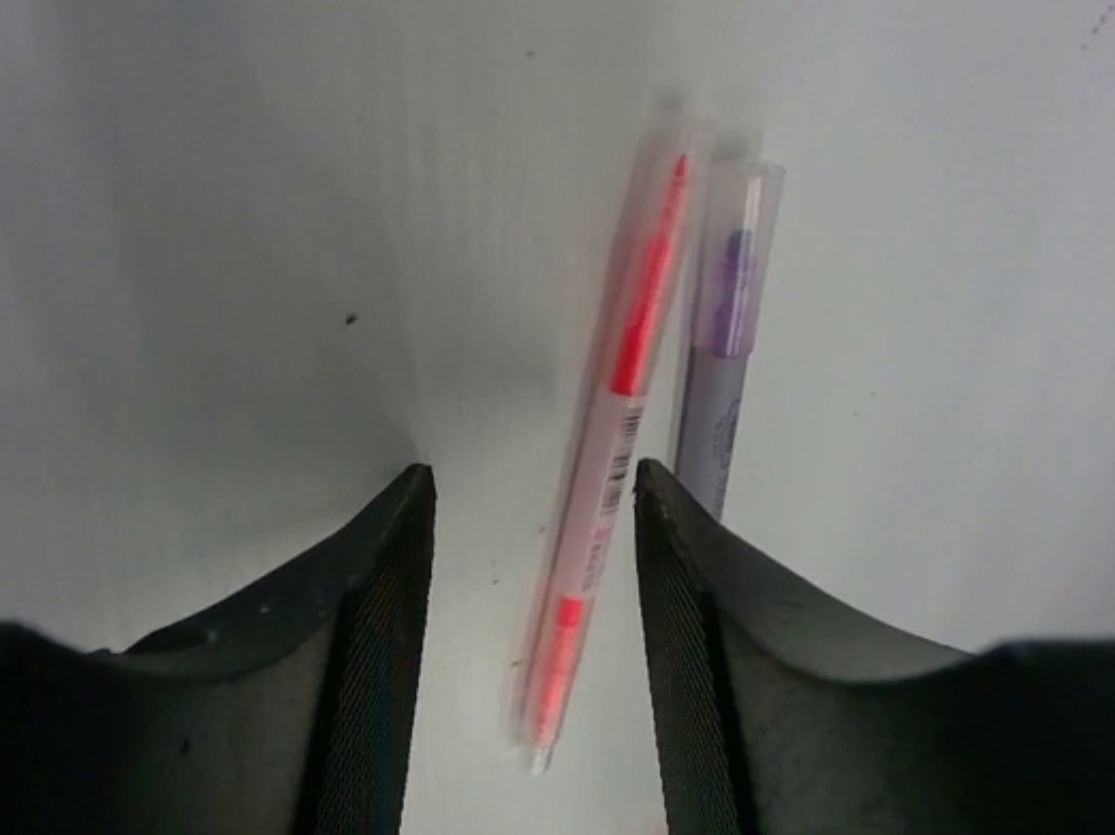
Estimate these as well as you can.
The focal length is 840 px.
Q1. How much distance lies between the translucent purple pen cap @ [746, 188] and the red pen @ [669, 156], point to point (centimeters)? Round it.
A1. 2 centimeters

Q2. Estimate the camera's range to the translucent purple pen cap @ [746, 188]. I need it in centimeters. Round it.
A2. 17 centimeters

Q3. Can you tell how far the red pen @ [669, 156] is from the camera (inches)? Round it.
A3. 6 inches

